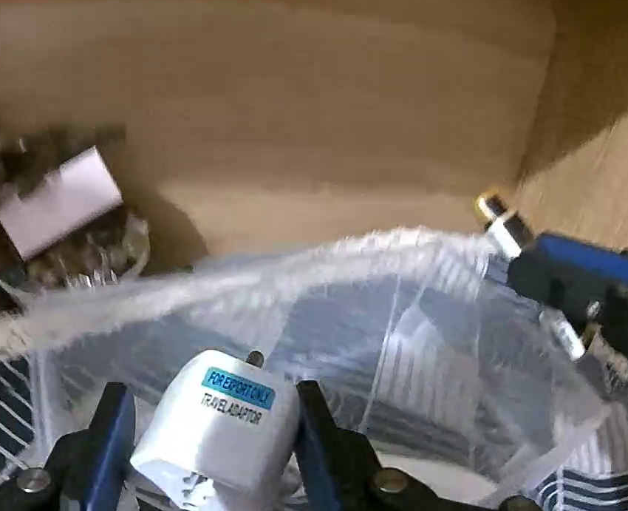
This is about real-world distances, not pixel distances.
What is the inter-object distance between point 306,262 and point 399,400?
12.4 cm

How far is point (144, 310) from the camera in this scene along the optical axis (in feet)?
0.848

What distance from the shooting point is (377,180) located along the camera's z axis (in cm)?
41.6

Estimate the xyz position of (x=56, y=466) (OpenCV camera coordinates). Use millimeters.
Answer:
(-49, 42, 71)

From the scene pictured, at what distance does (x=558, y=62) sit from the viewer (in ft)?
1.342

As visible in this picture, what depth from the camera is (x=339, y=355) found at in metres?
0.297

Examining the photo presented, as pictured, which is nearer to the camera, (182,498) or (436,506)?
(436,506)

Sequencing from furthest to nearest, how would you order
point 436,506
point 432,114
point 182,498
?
1. point 432,114
2. point 182,498
3. point 436,506

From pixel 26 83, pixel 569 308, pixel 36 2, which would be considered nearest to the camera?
pixel 569 308

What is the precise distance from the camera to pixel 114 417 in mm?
90

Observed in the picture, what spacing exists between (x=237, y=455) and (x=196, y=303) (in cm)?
20.5

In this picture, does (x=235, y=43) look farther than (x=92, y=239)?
Yes

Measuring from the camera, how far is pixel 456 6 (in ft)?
1.125

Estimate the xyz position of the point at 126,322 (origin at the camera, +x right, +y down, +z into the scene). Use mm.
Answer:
(-111, 40, 253)

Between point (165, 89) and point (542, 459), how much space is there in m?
0.312

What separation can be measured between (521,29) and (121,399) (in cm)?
46.5

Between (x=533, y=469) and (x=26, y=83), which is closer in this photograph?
(x=533, y=469)

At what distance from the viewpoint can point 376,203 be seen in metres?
0.431

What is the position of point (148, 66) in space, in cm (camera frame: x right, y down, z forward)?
(-10.7, -13.0, 27.5)

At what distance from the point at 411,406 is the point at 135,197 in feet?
0.813

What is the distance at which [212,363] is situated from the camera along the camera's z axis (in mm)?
107

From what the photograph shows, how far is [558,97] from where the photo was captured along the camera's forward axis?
1.374 feet

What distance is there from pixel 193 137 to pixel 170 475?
275 mm
